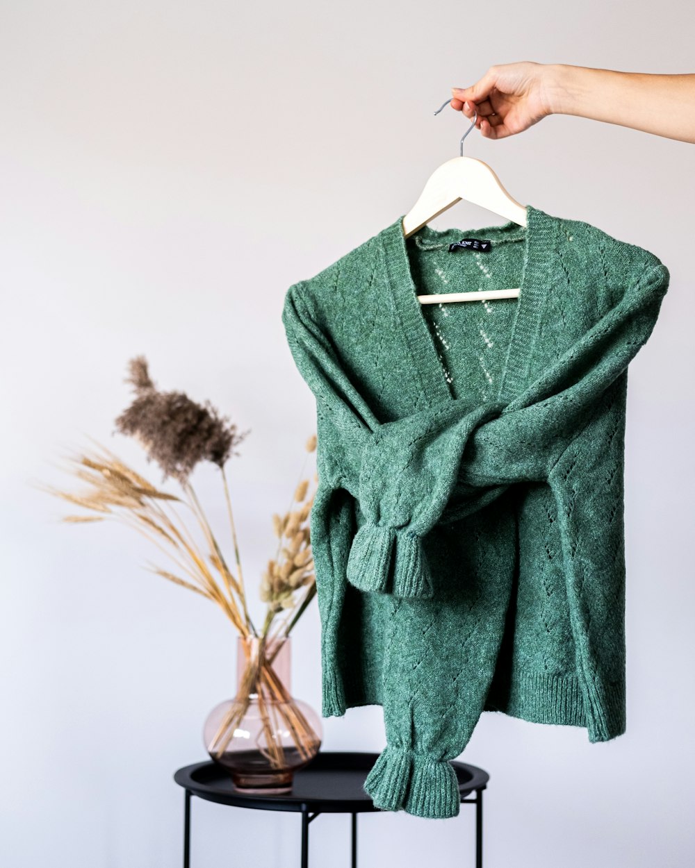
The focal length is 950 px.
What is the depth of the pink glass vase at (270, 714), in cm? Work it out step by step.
Edges: (276, 661), (219, 764)
Actual size ≈ 22.5 cm
Size in the image = √((276 − 219)² + (764 − 661)²) = 118 px
Depth = focal length × actual size ÷ size in the image = 950 × 22.5 ÷ 118 = 181.1 cm
